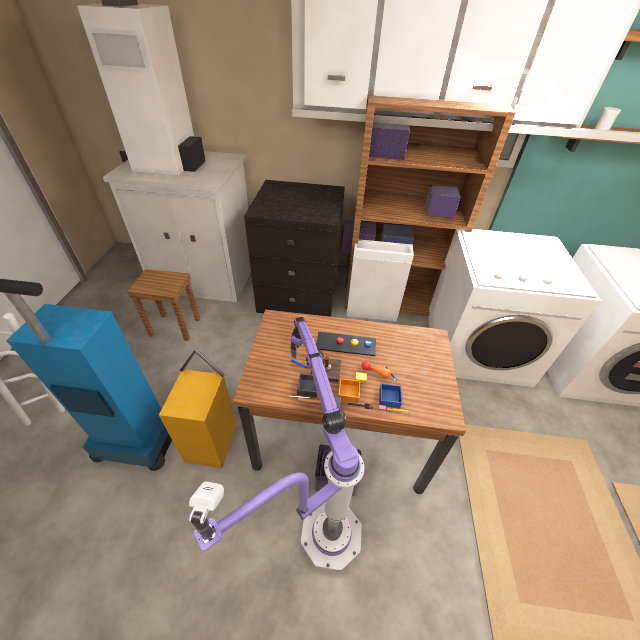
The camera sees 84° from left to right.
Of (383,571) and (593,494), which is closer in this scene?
(383,571)

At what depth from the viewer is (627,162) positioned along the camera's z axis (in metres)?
2.99

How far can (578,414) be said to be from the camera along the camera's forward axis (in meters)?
2.81

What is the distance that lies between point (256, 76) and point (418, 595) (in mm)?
3864

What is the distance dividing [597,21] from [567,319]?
179.0cm

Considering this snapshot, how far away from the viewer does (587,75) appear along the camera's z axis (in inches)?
88.11

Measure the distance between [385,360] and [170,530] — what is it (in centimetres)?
165.3

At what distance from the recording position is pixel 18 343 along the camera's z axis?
162.2 centimetres

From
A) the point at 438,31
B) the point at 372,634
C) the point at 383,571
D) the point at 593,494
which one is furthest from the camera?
the point at 593,494

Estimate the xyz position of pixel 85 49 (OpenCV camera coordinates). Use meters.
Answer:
(-1.988, -2.293, 2.985)

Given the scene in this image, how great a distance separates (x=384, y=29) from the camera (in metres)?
2.21

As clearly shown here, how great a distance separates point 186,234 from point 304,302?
1.21 metres

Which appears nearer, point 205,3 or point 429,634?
point 429,634

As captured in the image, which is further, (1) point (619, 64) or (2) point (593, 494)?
(1) point (619, 64)

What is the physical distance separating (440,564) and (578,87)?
309.9 centimetres

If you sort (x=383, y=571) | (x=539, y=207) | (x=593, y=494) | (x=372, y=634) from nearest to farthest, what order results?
(x=372, y=634) < (x=383, y=571) < (x=593, y=494) < (x=539, y=207)

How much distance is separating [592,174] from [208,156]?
11.221 feet

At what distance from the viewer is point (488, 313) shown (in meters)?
2.50

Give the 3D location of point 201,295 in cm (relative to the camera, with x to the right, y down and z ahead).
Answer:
(-121.9, -25.2, 362.3)

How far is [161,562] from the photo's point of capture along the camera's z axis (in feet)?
6.60

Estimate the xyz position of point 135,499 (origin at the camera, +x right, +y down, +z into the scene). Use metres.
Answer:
(-1.176, 1.145, 2.245)

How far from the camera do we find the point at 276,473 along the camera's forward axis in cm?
239.2

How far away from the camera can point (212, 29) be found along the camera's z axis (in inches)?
109.51
